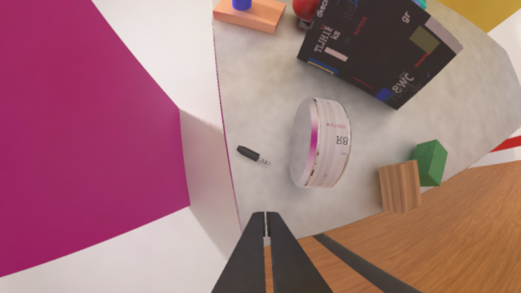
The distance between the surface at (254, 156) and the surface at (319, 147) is 8.6 cm.
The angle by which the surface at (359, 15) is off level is 75 deg.
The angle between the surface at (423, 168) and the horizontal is 90 deg.
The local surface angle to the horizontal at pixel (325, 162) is 31 deg.
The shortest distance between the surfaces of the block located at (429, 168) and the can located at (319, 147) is 14.7 cm.
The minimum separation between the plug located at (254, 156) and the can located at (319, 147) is 2.1 cm.
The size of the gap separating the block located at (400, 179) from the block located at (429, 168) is 1.8 cm.
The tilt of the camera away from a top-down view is 10 deg.
